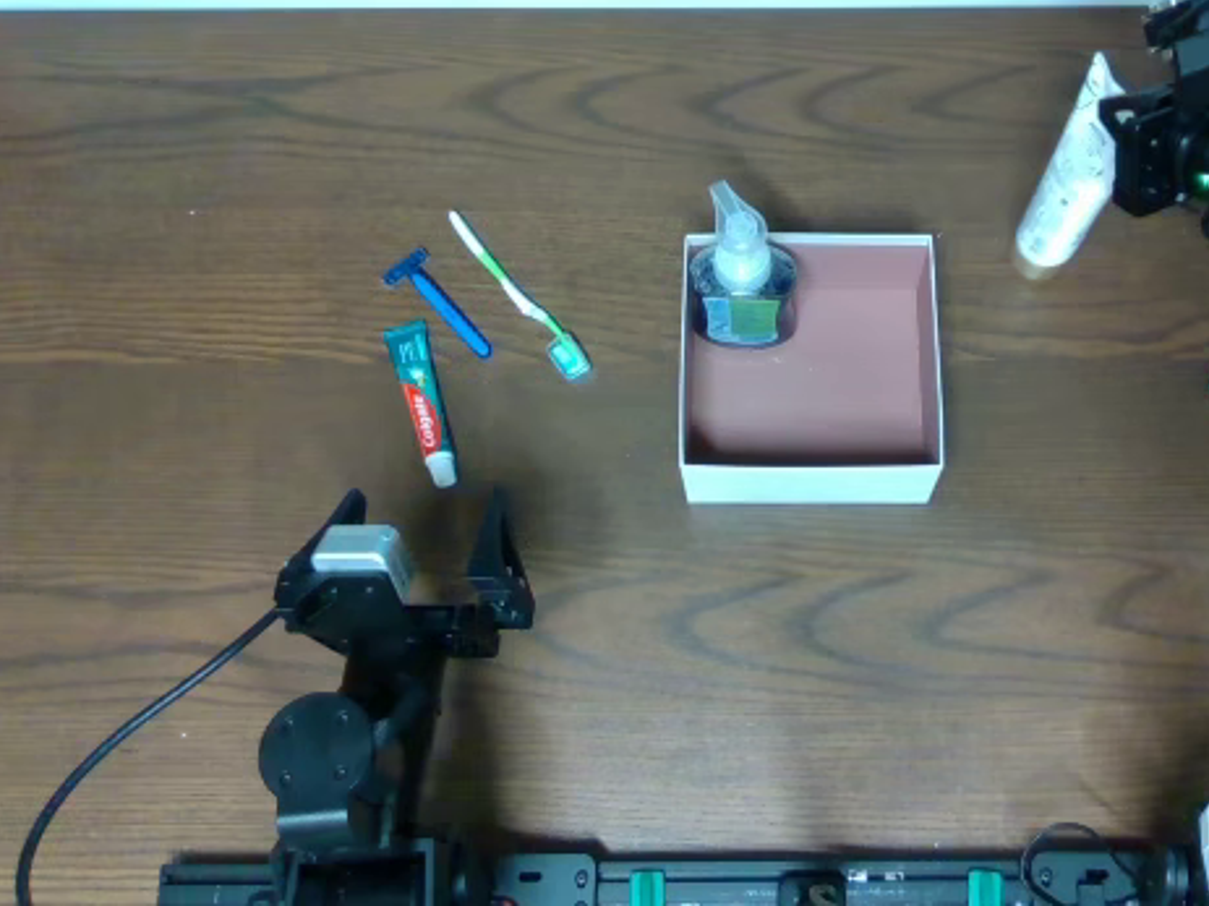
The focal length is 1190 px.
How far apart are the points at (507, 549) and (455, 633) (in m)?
0.071
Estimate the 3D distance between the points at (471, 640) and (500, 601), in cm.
2.9
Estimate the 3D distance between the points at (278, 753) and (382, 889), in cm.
10.0
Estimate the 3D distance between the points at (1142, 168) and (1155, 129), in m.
0.025
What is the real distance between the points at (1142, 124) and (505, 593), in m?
0.479
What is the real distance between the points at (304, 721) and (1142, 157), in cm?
58.3
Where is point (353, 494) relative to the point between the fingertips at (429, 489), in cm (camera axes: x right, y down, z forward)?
-4.7, 0.3, -0.4
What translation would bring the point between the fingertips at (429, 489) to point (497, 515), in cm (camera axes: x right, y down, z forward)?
5.0, 1.4, -3.2
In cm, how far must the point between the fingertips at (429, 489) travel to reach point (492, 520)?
6.2
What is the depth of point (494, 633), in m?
0.732
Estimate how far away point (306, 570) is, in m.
0.709
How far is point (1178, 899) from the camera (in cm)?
70.2
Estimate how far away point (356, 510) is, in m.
0.763
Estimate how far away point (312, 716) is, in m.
0.599
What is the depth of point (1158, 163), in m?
0.749
